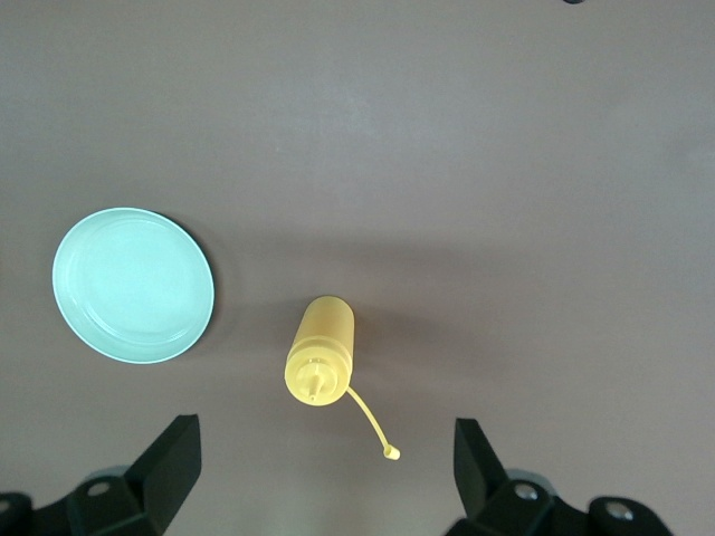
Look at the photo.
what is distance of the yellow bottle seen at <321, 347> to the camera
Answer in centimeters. 39.9 cm.
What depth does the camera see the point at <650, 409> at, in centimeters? 58.9 cm.
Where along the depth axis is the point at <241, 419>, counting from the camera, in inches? 23.4 in.
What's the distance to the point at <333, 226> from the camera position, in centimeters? 53.5 cm.
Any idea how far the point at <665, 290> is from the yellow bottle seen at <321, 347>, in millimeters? 457 mm.
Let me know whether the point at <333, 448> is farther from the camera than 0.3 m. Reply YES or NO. YES.
